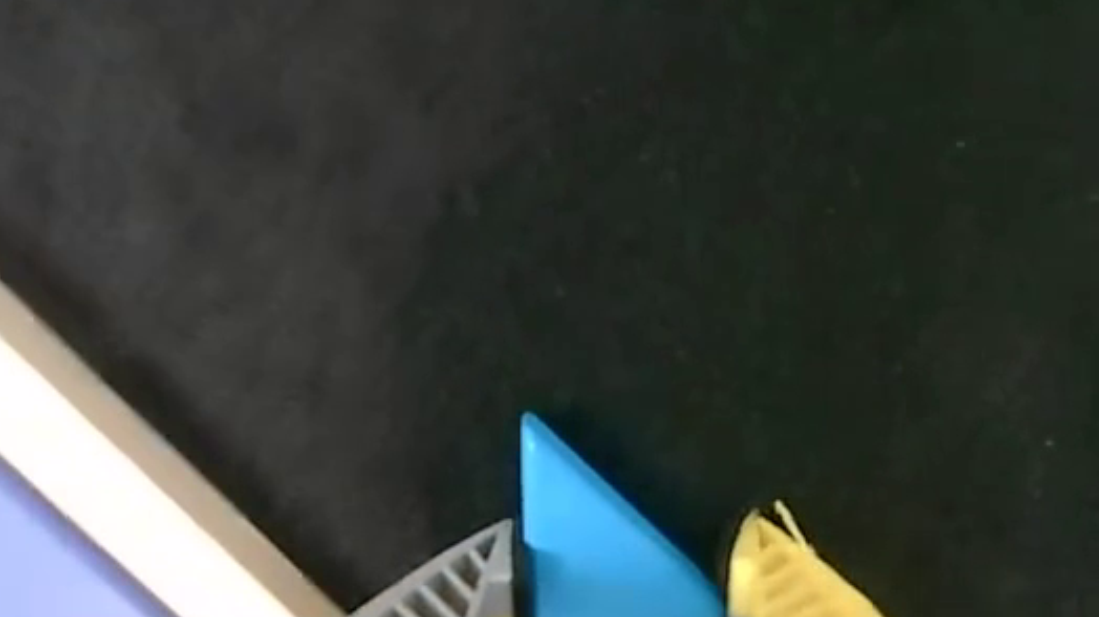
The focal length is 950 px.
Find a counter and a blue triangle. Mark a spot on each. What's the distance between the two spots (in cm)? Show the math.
Counter: pixel (875, 166), depth ~ 10.2 cm
Blue triangle: pixel (605, 607), depth ~ 11.1 cm
Difference across the image ~ 5.7 cm
Depth difference = 11.1 - 10.2 = 0.9 cm
Distance = sqrt(difference across the image**2 + depth difference**2) = sqrt(5.7**2 + 0.9**2) = 5.8 cm
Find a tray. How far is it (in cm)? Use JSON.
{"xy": [162, 544], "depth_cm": 10.7}
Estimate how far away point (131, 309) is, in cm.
10.2
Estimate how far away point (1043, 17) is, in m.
0.097
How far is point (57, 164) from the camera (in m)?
0.098
